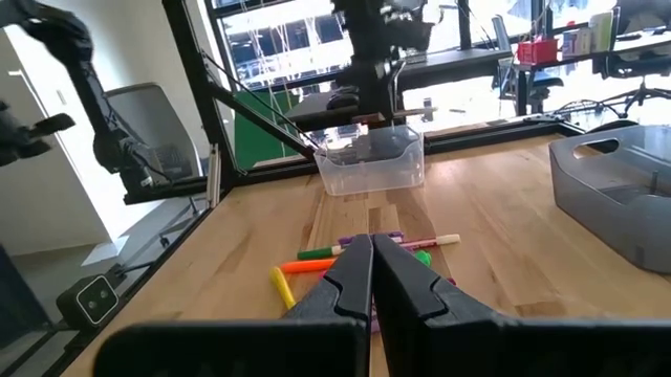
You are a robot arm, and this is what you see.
Input: Let me know the depth of the point at (111, 24). Tell me briefly.
Output: The point at (111, 24) sits about 3.0m away.
Input: Can you tell how far the point at (154, 105) is from the camera? Tell me briefly.
Output: It's roughly 2.1m from the lens.
Input: What's the depth to the point at (126, 272)? Tell me briefly.
Output: Depth: 0.5m.
Input: Checking: how far is the point at (650, 45) from my camera right now? Tell me briefly.
Output: It's about 2.0m away.
Input: Please determine how far apart the point at (317, 45) and the point at (543, 191) are. Tell me briefly.
Output: ~3.3m
Input: The point at (317, 45) or the point at (82, 134): which one is nearer the camera? Tell me briefly.
Output: The point at (82, 134) is closer to the camera.
Input: Is the point at (543, 191) less than 0.2m out from the lens?
Output: No
